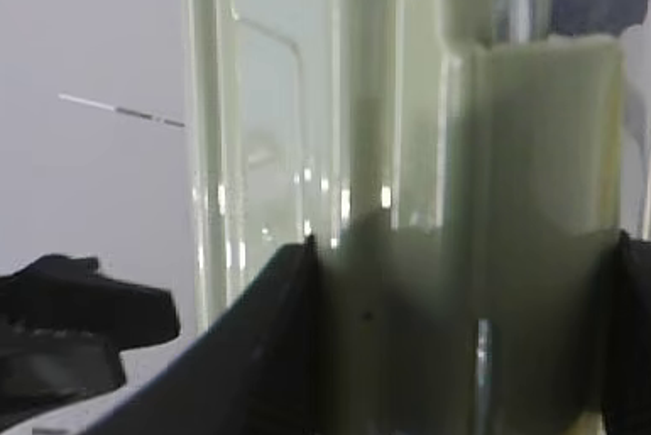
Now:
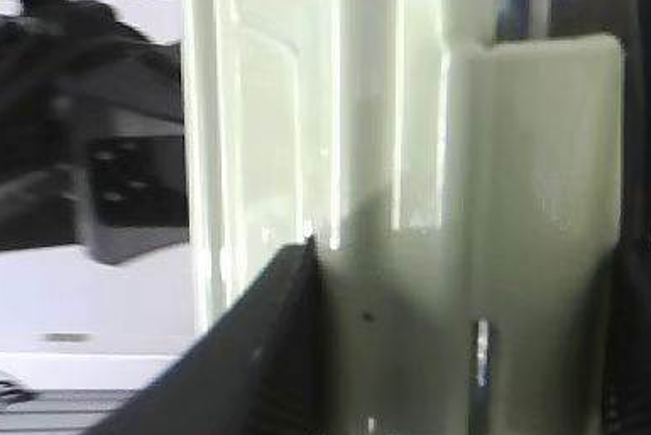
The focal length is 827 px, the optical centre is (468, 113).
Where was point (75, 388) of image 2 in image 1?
out of view
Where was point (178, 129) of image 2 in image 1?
hidden
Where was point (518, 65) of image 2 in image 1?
moved
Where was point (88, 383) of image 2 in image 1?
out of view
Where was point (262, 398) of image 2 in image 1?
on the gripper
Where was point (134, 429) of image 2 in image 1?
on the gripper
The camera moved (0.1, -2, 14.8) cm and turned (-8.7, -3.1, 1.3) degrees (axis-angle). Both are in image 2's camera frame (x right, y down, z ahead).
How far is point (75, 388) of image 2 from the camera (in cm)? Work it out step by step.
Match in image 1: out of view, so can't triangulate
Depth ≈ 112.1 cm
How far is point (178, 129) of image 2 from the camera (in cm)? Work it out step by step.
Match in image 1: hidden, so can't triangulate
Depth ≈ 23.9 cm
